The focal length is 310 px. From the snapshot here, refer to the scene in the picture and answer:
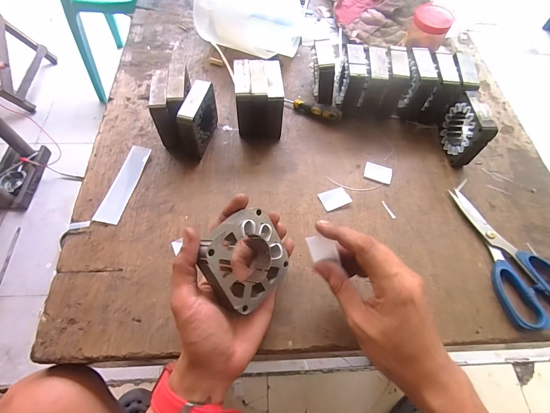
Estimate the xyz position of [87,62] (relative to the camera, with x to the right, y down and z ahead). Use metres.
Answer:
(-0.724, -0.557, 1.195)

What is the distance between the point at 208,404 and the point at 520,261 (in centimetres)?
37.5

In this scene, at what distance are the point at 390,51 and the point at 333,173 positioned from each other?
0.20m

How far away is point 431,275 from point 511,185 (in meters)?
0.20

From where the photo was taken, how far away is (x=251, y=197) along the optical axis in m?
0.40

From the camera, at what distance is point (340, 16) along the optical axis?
575mm

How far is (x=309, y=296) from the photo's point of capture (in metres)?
0.34

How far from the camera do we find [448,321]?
1.097 feet

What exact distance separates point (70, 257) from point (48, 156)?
1075 mm

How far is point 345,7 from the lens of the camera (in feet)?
1.93

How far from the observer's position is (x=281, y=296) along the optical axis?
0.34 m

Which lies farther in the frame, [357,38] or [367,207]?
[357,38]

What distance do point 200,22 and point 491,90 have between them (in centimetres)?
50.5

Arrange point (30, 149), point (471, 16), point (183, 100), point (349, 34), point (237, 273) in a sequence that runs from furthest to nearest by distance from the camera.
point (471, 16), point (30, 149), point (349, 34), point (183, 100), point (237, 273)

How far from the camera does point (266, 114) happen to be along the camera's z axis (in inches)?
15.99

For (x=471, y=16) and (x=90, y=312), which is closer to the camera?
(x=90, y=312)

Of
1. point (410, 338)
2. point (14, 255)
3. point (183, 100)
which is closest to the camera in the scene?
point (410, 338)

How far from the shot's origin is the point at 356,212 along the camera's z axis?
1.306 feet

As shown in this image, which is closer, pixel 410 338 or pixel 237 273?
pixel 410 338

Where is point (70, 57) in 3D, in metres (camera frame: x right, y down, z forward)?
(-1.011, -0.738, 1.529)

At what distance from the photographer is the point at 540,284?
350 mm

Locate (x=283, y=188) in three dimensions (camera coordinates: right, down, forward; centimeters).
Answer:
(1.2, -2.4, 41.2)

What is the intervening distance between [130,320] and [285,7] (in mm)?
600
